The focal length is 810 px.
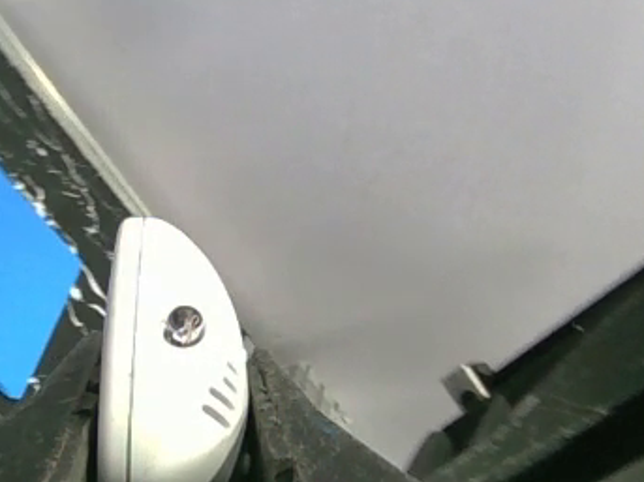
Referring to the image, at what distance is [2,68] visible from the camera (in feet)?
2.259

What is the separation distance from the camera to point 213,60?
757 mm

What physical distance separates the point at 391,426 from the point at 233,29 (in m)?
0.472

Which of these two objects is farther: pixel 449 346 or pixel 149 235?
pixel 449 346

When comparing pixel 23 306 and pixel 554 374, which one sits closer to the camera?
pixel 554 374

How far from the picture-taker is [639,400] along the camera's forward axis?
0.206 metres

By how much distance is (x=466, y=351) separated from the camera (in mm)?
866

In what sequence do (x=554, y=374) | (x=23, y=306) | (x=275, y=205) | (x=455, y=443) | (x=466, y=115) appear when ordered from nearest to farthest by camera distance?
(x=554, y=374)
(x=455, y=443)
(x=23, y=306)
(x=466, y=115)
(x=275, y=205)

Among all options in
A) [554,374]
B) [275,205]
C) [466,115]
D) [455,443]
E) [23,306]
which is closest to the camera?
[554,374]

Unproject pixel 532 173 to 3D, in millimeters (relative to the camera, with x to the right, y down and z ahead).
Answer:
(182, -60, 762)

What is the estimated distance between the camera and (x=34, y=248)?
612 mm

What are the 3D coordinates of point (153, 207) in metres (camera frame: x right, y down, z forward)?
(-0.180, -0.036, 0.844)

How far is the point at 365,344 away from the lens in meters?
0.881

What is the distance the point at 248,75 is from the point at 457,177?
21.3cm

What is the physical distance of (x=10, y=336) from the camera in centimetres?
55.0

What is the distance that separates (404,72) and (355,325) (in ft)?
0.908

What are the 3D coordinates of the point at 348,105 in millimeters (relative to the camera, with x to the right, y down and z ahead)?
(21, -123, 757)

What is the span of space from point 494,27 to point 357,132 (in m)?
0.148

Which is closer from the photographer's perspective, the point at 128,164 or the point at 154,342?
the point at 154,342

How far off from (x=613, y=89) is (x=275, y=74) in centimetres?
28.5

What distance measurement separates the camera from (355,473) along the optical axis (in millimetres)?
85

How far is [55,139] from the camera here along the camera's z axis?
709 millimetres

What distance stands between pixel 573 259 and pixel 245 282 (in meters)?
0.322
